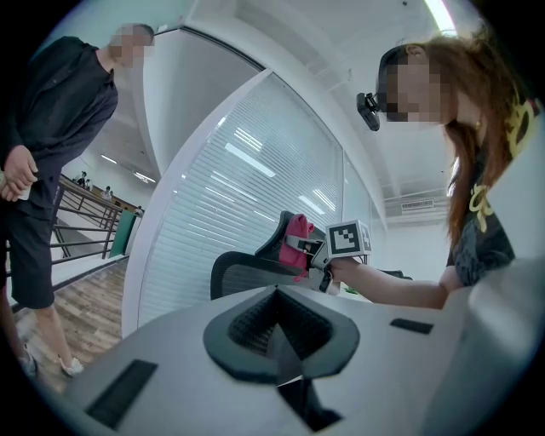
Taking depth into account, the point at column 350, row 187 and the point at column 288, row 220 are 1255 millimetres apart.
Of the point at column 348, row 272 and the point at column 350, row 187, the one sitting further away is the point at column 350, row 187.
In the comparison between the point at column 288, row 220 and the point at column 353, row 272, the closer to the camera is the point at column 353, row 272.
Given the point at column 183, row 132 and the point at column 258, row 242, the farther one from the lens is the point at column 183, row 132.
The camera depth at the point at column 380, row 132 is 1655 millimetres.
